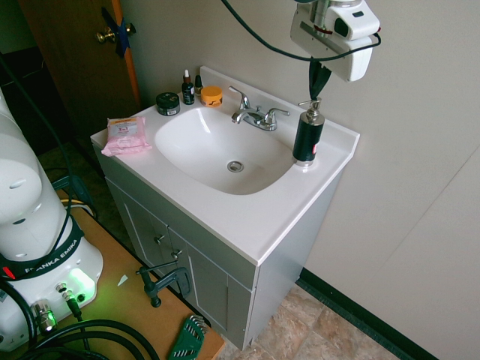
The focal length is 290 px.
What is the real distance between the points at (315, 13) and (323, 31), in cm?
3.4
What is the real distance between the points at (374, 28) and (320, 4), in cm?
10.0
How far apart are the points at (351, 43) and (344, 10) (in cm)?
5.4
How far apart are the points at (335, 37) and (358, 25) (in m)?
0.055
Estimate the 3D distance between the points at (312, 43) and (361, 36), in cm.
12.5
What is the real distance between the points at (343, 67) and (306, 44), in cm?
11.1
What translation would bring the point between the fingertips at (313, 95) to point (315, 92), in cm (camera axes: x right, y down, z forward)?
-0.3, 0.0, -2.4
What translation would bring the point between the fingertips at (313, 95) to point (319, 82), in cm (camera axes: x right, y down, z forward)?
-0.1, -1.3, -4.9
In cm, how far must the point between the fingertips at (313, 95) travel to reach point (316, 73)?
6.4
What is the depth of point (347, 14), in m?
0.487
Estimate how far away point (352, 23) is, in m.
0.482
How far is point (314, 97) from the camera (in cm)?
67.2
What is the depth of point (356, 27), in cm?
47.9
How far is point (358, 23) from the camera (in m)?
0.482
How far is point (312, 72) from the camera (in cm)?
63.9
